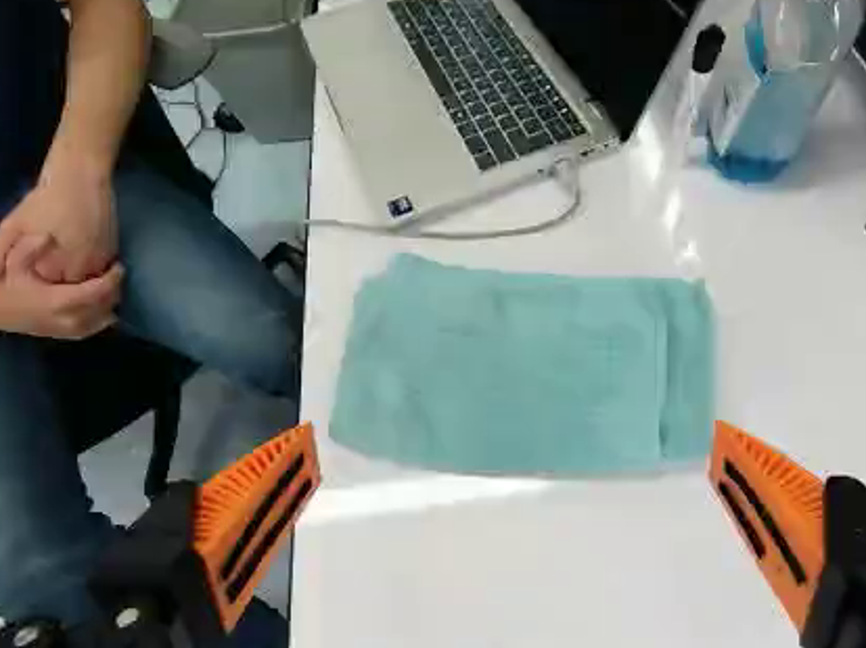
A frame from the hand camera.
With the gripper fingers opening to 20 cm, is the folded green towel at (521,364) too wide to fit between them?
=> nope
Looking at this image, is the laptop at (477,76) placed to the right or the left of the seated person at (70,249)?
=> right
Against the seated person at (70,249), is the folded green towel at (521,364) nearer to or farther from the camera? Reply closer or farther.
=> closer
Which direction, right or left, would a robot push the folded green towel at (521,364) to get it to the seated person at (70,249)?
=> left
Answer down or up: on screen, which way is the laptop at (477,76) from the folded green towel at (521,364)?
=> up
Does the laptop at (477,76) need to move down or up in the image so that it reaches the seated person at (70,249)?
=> down
